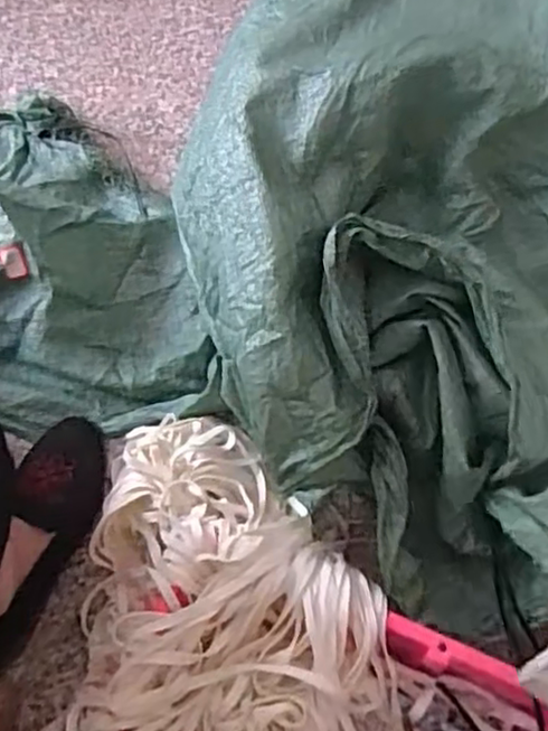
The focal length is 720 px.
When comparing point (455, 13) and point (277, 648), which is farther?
point (277, 648)

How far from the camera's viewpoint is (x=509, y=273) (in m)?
0.605

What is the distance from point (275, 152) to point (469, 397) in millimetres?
250

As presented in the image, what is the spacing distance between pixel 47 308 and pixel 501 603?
1.646 ft

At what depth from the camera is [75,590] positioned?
71.6cm

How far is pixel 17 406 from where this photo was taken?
0.759 meters

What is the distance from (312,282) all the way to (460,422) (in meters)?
0.164

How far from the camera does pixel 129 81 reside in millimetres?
900

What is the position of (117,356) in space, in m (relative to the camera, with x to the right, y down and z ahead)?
(-0.166, -0.013, 0.770)

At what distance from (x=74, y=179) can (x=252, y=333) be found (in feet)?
1.298

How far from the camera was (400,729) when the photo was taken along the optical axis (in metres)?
0.638

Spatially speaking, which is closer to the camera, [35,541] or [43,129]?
[35,541]

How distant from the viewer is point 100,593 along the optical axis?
0.704 m

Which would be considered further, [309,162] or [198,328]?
[198,328]

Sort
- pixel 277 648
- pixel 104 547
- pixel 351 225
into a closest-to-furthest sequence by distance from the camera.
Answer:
pixel 351 225 < pixel 277 648 < pixel 104 547

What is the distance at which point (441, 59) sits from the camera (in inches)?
20.51

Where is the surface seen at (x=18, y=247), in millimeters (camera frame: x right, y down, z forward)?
(-255, -120, 708)

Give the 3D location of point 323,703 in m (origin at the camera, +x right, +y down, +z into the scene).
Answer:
(0.039, 0.255, 0.598)

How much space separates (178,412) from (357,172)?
315 millimetres

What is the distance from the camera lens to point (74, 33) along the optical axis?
919 millimetres

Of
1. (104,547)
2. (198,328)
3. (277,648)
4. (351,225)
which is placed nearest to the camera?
(351,225)

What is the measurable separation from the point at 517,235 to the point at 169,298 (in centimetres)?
36.7

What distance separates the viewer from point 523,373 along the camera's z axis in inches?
22.64
